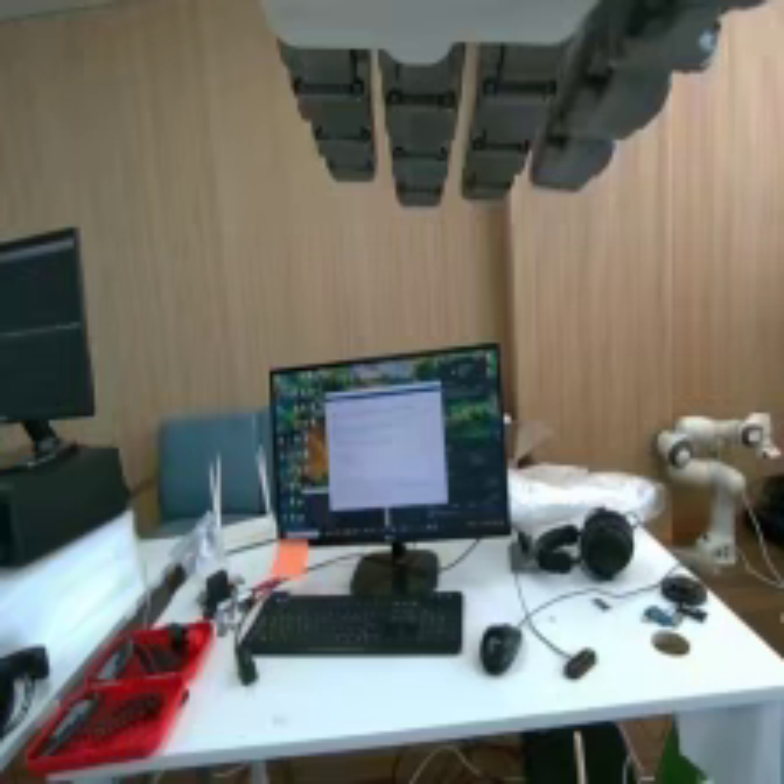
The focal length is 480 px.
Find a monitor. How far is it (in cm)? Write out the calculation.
Position in the image: (390, 446)
Edges: (279, 480), (502, 463)
Span in the image = √((502 − 279)² + (480 − 463)²) = 224 px
True span ≈ 52.4 cm
Distance = focal length × true span / span in the image = 480 × 52.4 / 224 = 112.3 cm
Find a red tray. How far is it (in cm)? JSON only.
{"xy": [120, 719], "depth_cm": 81.1}
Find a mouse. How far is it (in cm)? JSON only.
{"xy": [502, 649], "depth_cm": 83.2}
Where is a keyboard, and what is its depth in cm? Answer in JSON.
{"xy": [358, 621], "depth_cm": 98.2}
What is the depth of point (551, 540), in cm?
112.0
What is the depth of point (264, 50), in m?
2.564
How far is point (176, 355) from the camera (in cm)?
272.4
